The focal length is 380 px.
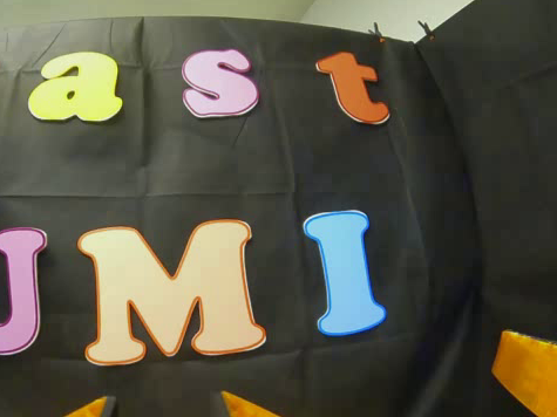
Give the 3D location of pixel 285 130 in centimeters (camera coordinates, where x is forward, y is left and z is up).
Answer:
(85.4, -2.3, 20.2)

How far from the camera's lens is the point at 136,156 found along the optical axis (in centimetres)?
74.2

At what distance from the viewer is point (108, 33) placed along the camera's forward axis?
33.07 inches

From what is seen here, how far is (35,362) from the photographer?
55.0 cm

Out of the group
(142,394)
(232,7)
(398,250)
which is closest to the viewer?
(142,394)

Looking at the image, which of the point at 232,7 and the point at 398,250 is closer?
the point at 398,250

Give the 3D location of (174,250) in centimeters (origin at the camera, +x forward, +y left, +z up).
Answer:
(68.7, 19.6, -9.0)

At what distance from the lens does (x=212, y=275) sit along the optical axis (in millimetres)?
688

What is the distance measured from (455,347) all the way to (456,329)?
0.048 metres

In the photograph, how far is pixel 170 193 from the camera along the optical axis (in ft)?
2.395

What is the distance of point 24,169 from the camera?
646 mm

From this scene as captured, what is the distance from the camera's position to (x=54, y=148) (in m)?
0.686

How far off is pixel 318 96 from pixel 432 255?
0.516 metres

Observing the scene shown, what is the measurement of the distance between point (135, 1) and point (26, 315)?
7.521 ft

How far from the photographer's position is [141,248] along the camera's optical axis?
2.182 ft

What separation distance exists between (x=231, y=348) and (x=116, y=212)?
377 millimetres

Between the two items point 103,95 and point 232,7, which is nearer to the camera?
point 103,95

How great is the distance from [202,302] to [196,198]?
23.6 cm

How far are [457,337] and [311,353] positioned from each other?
395mm

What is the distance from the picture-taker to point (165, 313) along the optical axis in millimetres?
644

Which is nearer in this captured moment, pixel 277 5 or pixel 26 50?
pixel 26 50

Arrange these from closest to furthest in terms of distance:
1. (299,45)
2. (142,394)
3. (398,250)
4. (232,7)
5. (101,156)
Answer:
(142,394) < (101,156) < (398,250) < (299,45) < (232,7)

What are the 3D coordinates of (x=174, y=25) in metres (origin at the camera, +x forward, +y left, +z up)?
(0.901, 0.248, 0.584)
